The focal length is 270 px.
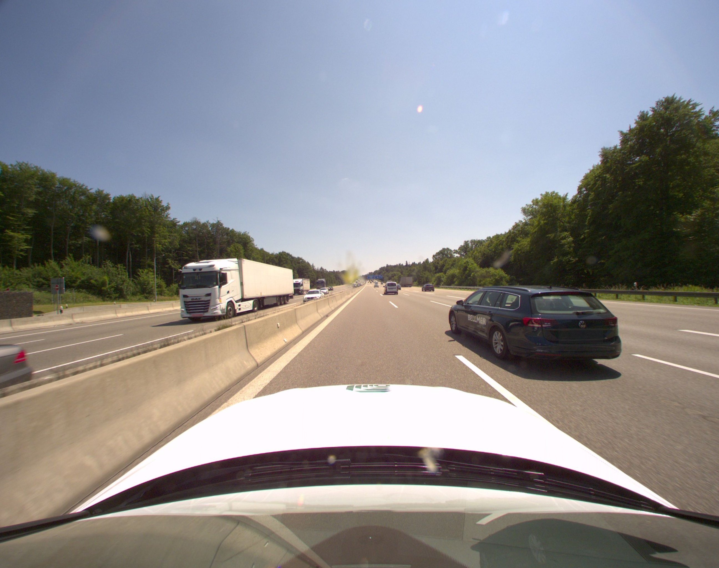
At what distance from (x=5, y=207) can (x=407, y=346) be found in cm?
9033

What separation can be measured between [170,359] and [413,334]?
6.10m

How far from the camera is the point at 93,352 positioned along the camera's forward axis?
5.15m

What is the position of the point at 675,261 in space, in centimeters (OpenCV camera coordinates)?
(3100, -207, 2686)

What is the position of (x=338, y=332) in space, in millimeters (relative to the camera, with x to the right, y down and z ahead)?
(-851, 1580, 8663)

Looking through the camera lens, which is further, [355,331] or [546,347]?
[355,331]

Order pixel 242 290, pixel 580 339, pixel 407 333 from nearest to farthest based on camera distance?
pixel 580 339 < pixel 407 333 < pixel 242 290

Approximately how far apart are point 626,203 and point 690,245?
22.4ft

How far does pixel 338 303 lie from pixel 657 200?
36.5 metres

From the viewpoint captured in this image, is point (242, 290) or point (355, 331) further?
point (242, 290)

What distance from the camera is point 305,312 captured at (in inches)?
388

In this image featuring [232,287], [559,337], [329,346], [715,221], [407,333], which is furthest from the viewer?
[715,221]

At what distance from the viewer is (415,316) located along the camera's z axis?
12383mm

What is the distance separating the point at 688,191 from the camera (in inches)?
1063

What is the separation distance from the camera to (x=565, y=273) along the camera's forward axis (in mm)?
41159

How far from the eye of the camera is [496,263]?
70488 mm

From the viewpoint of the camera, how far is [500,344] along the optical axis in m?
5.13

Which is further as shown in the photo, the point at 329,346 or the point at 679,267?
the point at 679,267

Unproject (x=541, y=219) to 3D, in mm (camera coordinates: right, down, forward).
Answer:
(29562, -10342, 45029)

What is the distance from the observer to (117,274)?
5119 cm

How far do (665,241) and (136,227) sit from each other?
101042 mm

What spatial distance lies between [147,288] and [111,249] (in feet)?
119

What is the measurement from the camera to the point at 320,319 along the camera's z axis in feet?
38.1
